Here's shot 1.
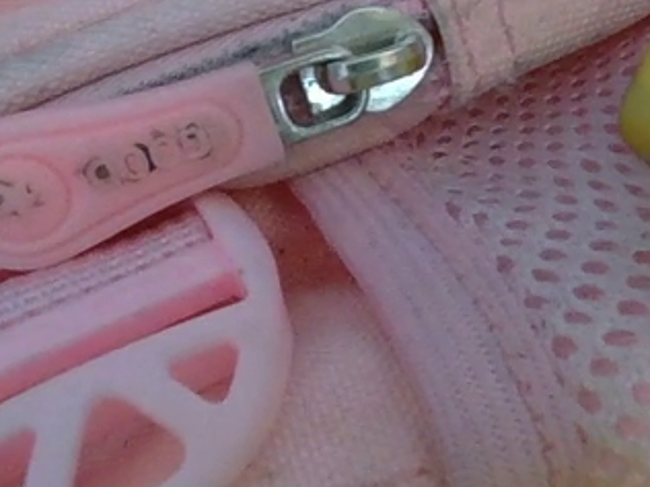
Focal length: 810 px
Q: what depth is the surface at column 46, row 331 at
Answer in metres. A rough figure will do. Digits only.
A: 0.07
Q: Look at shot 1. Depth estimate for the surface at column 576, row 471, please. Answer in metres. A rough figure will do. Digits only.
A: 0.06
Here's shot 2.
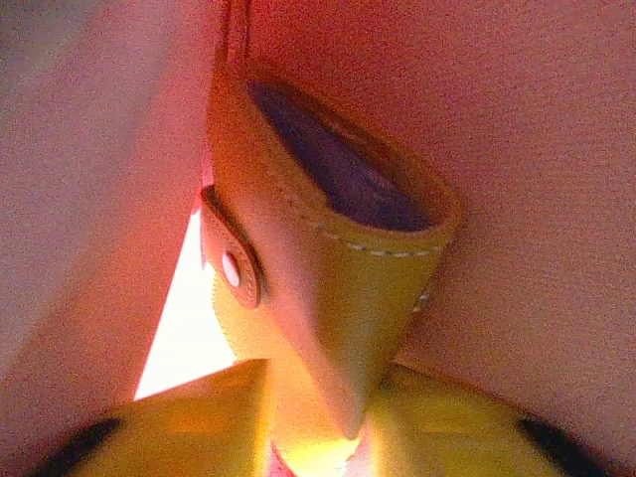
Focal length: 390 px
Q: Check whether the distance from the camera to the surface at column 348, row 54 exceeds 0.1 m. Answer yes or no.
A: no
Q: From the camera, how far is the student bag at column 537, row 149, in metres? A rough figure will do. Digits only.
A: 0.06
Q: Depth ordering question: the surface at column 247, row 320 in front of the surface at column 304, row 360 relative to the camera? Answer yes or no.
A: no
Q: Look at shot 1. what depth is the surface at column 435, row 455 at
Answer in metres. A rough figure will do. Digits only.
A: 0.06
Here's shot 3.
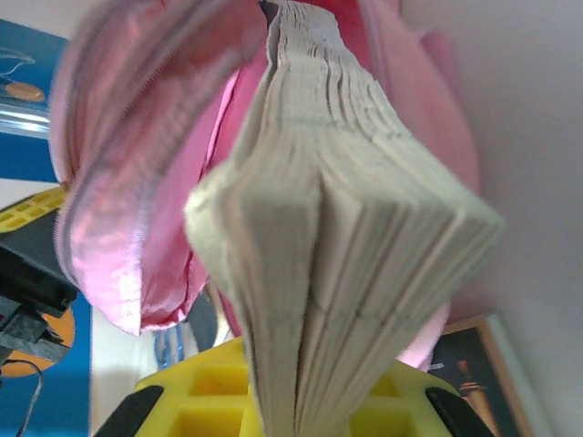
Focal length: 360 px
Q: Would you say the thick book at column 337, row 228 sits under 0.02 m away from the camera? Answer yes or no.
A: no
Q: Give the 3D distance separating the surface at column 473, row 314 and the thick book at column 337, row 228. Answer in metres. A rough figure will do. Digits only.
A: 0.23
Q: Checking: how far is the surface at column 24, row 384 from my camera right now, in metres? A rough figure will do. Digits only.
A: 0.65
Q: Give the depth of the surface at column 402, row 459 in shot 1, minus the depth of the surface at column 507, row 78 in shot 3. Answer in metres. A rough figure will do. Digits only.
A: -0.16
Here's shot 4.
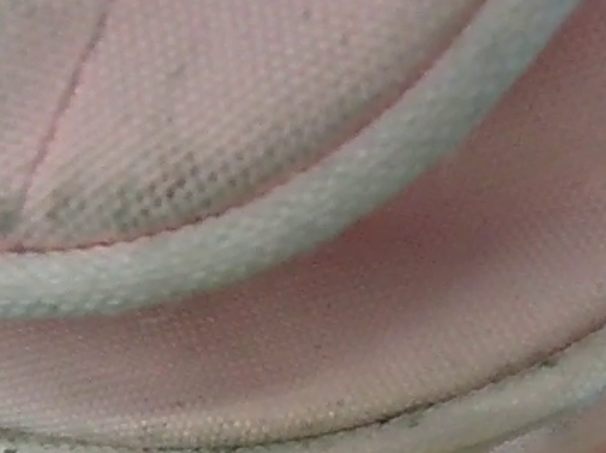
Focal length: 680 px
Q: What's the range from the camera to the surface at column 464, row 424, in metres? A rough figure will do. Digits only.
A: 0.06
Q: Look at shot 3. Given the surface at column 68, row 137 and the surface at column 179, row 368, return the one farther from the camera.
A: surface at column 68, row 137
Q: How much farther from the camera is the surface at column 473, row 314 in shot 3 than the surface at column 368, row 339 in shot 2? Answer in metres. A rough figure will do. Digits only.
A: 0.16
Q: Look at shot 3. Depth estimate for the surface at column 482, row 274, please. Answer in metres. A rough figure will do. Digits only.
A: 0.23
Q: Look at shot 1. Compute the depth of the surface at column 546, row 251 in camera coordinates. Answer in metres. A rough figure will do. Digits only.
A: 0.07
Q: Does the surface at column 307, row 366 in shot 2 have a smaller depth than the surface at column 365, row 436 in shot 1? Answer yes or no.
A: no
